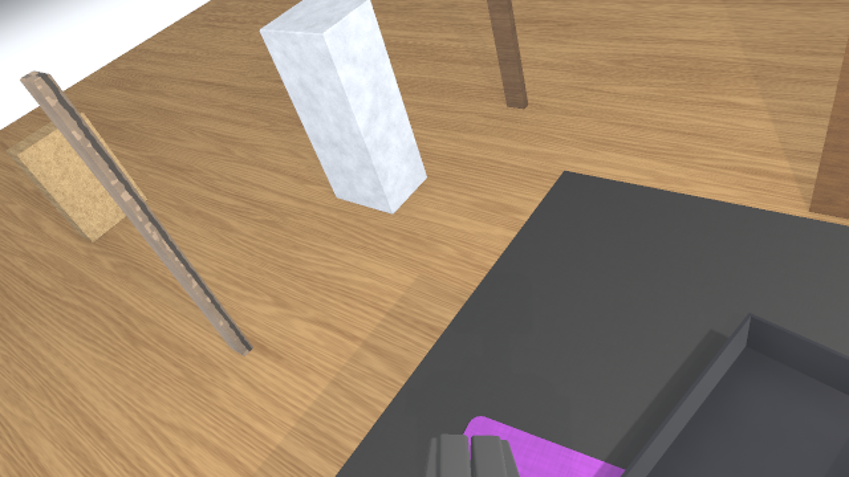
Prompt: lateral delta fingertips to the tray at pixel (758,412)
(Unit: metres)
Response: I'd say 0.262 m to the right.

Prompt: Which one's closer to my fingers, the point at (645,449) or the point at (510,383)?
Response: It would be the point at (645,449).

Prompt: If we only count the gripper's forward direction, how far is the tray at pixel (758,412) from the fingertips? (Unit: metres)
Response: The tray at pixel (758,412): 0.317 m.

Prompt: so is the point at (523,461) left of the tool tip or what
Return a boolean.
Response: false

Prompt: After a 0.4 m push forward along its pointing axis, is the end effector still shy of the point at (523,461)? Return a boolean.
Response: false

